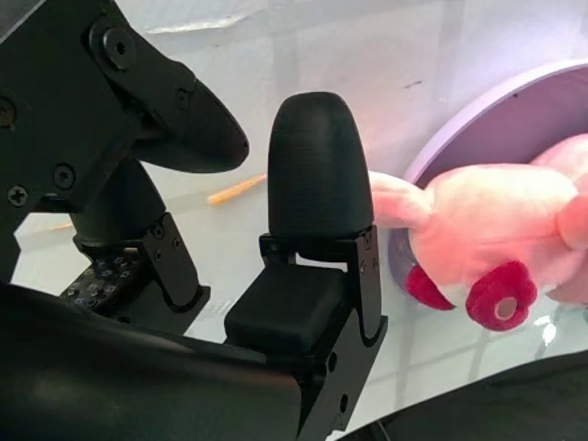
range to the surface at x=502, y=47:
28.6 centimetres
Euclidean the surface at x=348, y=80–the surface at x=548, y=407:
84.2 centimetres
range to the surface at x=512, y=55:
29.2 centimetres
the surface at x=451, y=229 depth estimate:
26.4 centimetres
distance camera to the surface at x=348, y=80:
26.7 centimetres
depth at the surface at x=180, y=207:
27.9 centimetres
lens-to-surface at x=548, y=407 distance:
88.0 centimetres
depth reading for the surface at x=248, y=256:
31.9 centimetres
